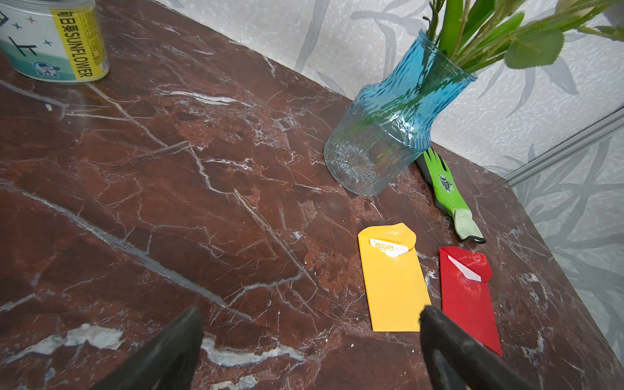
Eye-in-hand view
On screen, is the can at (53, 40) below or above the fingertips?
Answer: above
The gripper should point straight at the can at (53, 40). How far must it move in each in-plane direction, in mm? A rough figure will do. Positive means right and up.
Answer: (-242, 117)
